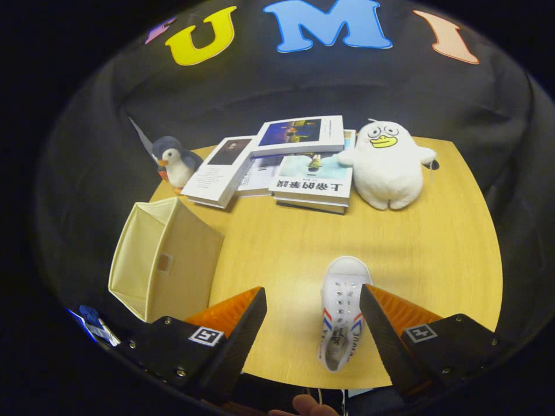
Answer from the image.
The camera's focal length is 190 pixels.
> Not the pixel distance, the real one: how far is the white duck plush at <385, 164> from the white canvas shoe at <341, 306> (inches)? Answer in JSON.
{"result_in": 11.3}
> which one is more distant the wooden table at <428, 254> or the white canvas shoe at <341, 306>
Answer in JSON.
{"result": "wooden table"}
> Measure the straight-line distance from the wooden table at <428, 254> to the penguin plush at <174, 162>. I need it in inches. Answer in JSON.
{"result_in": 29.0}
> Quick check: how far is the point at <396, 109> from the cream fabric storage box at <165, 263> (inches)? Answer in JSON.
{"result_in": 30.2}
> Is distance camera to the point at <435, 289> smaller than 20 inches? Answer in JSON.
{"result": true}
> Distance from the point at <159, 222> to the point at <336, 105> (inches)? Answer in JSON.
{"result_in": 26.8}
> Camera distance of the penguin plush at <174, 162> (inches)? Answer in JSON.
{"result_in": 20.9}
